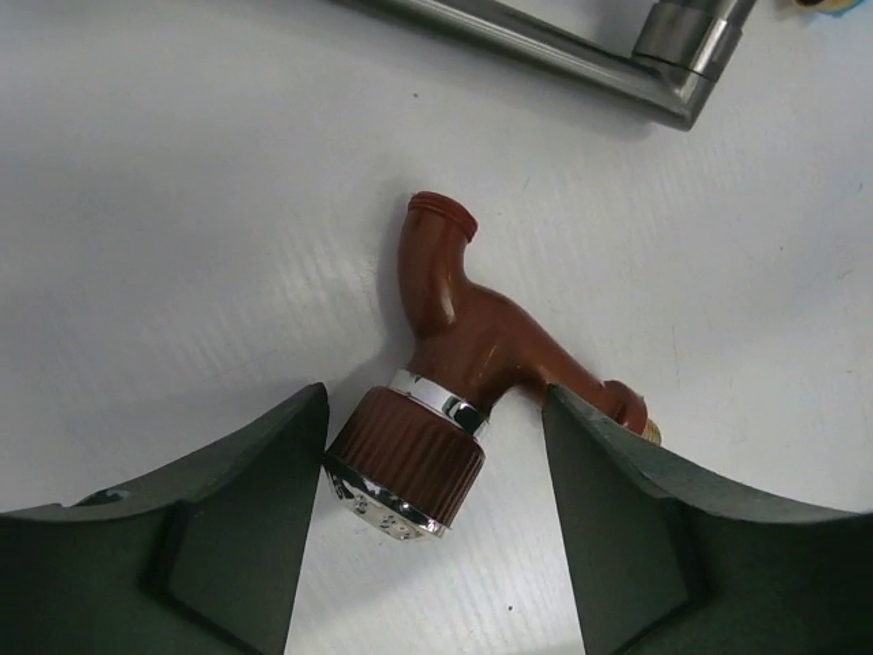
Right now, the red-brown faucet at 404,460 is 0.02 m from the gripper tips.
